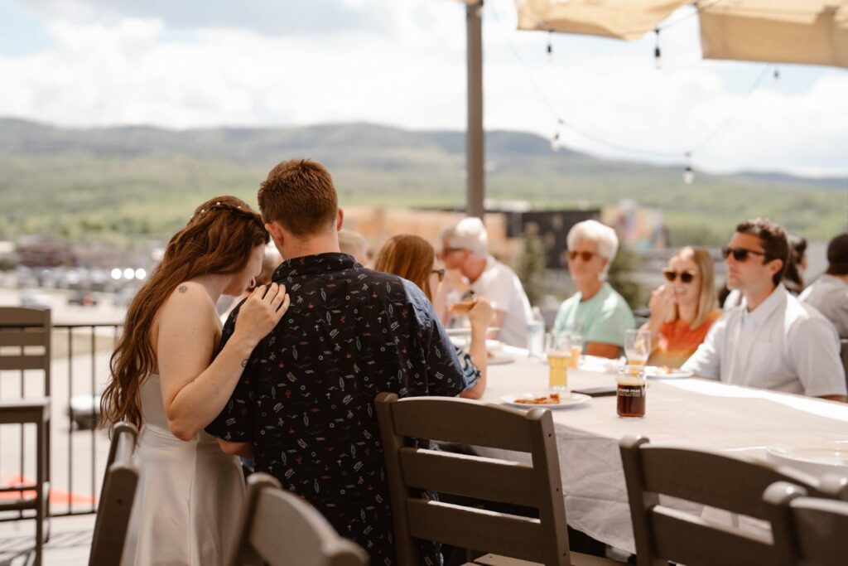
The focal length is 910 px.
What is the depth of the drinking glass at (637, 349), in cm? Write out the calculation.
Opposite edges: (641, 327), (641, 366)
Actual size ≈ 12.2 cm
Apparent size = 366 − 327 = 39 px
Depth = focal length × actual size ÷ apparent size = 910 × 12.2 ÷ 39 = 284.7 cm
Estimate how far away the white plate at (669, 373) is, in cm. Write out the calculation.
Opposite edges: (645, 371), (693, 375)
Actual size ≈ 16.4 cm
Apparent size = √((693 − 645)² + (375 − 371)²) = 48 px
Depth = focal length × actual size ÷ apparent size = 910 × 16.4 ÷ 48 = 310.9 cm
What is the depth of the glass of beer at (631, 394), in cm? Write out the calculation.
Opposite edges: (632, 365), (630, 417)
Actual size ≈ 13.6 cm
Apparent size = √((632 − 630)² + (417 − 365)²) = 52 px
Depth = focal length × actual size ÷ apparent size = 910 × 13.6 ÷ 52 = 238.0 cm
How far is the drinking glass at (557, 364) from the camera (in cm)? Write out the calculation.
Opposite edges: (558, 335), (558, 393)
Actual size ≈ 18.1 cm
Apparent size = 393 − 335 = 58 px
Depth = focal length × actual size ÷ apparent size = 910 × 18.1 ÷ 58 = 284.0 cm
